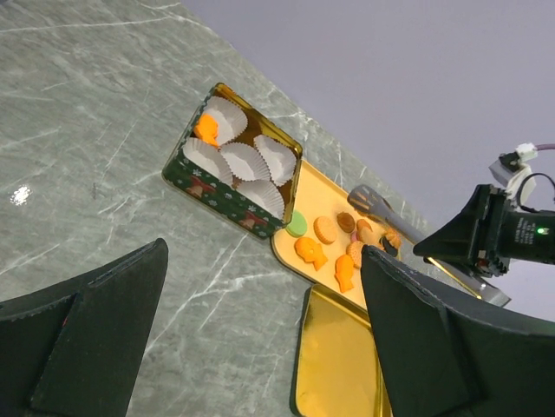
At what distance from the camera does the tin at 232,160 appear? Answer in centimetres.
49.1 cm
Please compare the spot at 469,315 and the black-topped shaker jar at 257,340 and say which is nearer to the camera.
No black-topped shaker jar in view, so I can't say.
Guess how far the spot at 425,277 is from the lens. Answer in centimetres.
10.4 cm
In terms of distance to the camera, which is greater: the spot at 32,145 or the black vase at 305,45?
There isn't a black vase in this view.
